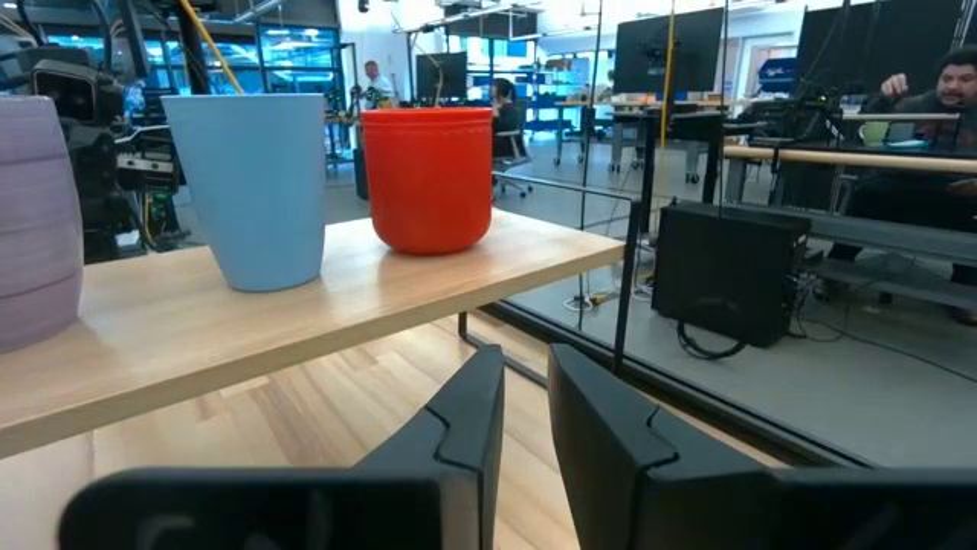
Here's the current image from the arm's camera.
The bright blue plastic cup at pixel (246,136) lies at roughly 9.1 in from the camera.
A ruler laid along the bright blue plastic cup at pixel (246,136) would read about 4.1 in.
